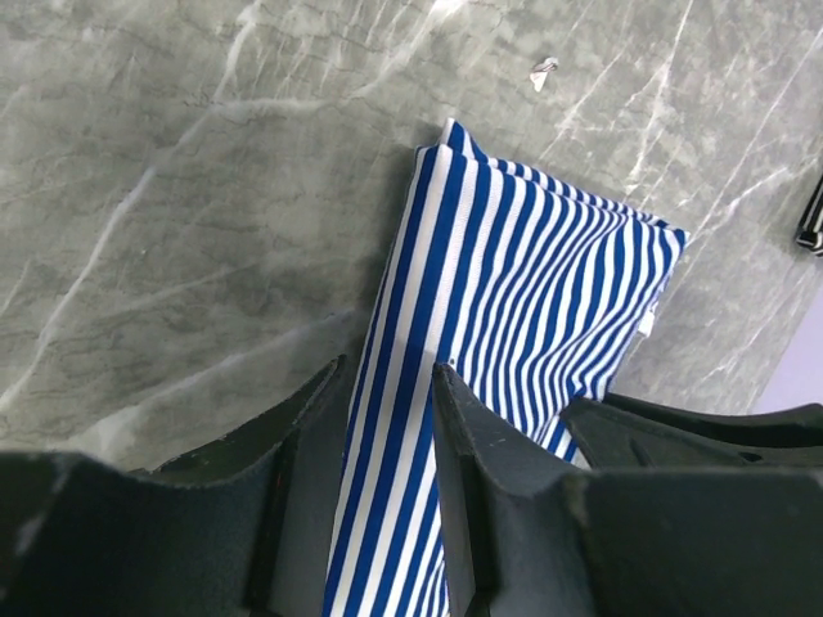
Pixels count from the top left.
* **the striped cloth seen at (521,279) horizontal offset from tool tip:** Right by 0.047 m
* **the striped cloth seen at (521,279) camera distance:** 0.188 m
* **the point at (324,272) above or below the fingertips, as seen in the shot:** Above
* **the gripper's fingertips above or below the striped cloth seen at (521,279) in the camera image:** Below
